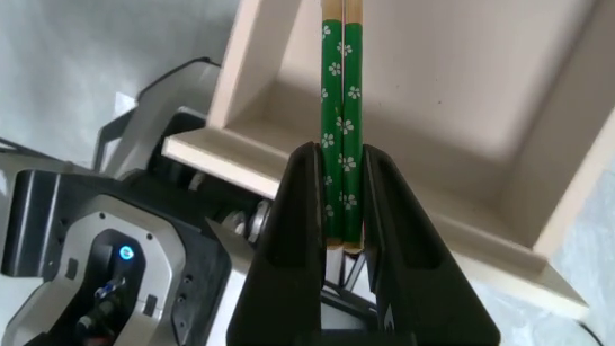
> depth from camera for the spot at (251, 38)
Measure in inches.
The distance from the camera to the spot at (251, 38) is 13.8 inches.
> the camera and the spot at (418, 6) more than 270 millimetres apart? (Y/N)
Y
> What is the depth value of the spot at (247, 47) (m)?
The depth of the spot at (247, 47) is 0.351 metres.
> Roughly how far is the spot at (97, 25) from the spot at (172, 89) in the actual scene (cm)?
Going straight from the spot at (97, 25) to the spot at (172, 89) covers 49.0 centimetres.
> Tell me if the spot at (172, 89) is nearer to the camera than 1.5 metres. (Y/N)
Y
